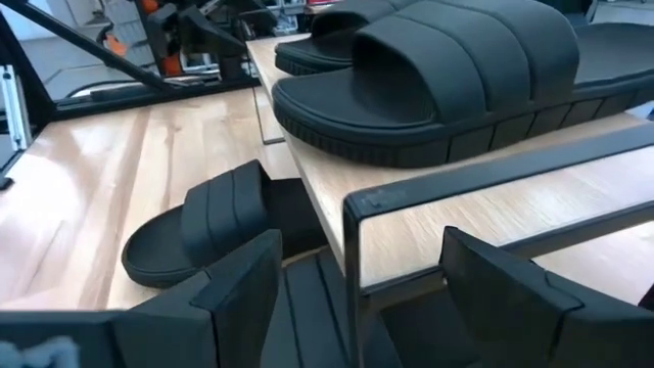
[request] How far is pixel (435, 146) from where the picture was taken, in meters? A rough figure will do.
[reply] roughly 0.15 m
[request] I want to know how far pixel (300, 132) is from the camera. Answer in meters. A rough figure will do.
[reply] roughly 0.17 m
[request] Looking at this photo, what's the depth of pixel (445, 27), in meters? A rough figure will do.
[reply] roughly 0.16 m
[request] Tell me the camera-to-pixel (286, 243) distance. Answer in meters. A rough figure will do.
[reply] roughly 0.29 m
